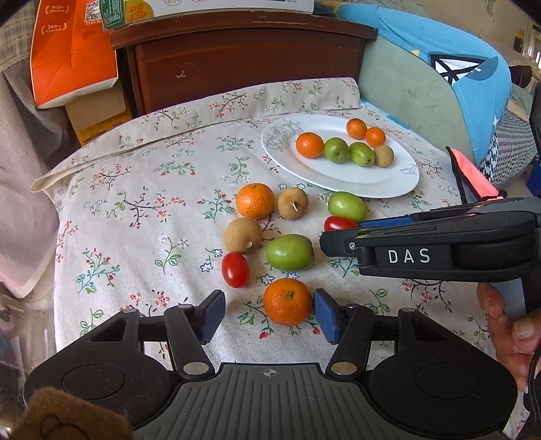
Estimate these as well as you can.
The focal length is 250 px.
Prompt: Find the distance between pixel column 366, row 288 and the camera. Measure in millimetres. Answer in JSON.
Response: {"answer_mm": 181}

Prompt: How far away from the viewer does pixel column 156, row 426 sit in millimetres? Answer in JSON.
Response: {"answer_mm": 38}

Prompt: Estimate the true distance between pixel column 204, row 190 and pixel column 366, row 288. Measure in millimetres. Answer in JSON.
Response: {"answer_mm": 178}

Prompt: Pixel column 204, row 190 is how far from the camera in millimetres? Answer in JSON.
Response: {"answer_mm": 248}

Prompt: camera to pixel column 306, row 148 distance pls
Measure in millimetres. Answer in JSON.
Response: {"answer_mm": 270}

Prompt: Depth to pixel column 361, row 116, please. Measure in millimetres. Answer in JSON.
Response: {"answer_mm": 420}

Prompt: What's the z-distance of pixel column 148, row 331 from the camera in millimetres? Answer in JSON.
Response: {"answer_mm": 82}

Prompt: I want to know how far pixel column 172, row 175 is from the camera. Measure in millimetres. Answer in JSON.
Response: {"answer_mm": 260}

